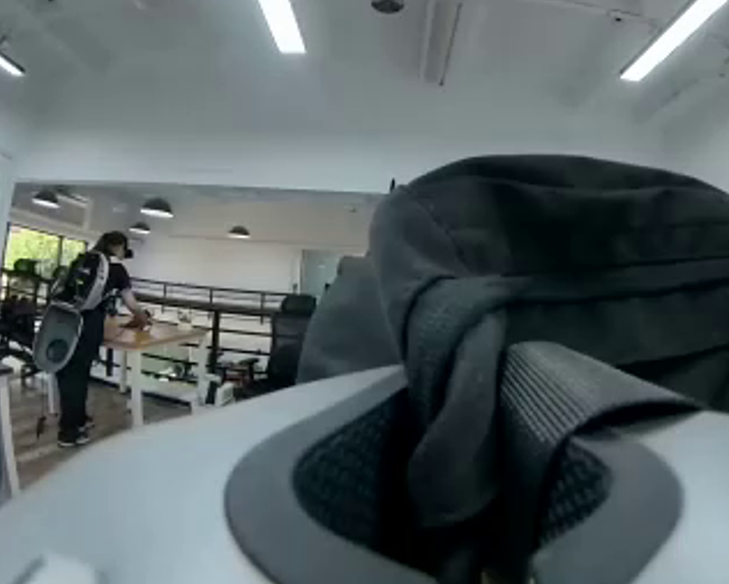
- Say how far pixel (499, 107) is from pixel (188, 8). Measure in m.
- 3.437 metres
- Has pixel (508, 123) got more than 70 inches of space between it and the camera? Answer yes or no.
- yes
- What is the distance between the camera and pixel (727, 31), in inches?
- 54.3 inches
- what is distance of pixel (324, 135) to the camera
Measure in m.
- 3.325 metres
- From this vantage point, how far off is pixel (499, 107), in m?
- 3.186 metres
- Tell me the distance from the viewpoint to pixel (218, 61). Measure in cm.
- 335.8 centimetres
